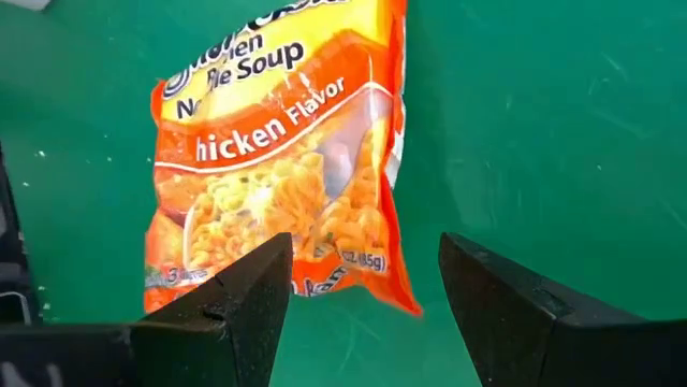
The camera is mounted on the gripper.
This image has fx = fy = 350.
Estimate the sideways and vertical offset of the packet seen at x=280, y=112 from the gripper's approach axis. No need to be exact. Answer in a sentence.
To center the packet seen at x=280, y=112 on the tool axis, the gripper moves 3 cm left and 4 cm up.
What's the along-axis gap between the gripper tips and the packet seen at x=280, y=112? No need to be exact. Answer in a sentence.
The forward offset of the packet seen at x=280, y=112 from the gripper's fingertips along the tool axis is 3 cm.
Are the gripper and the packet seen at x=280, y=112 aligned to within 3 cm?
No.
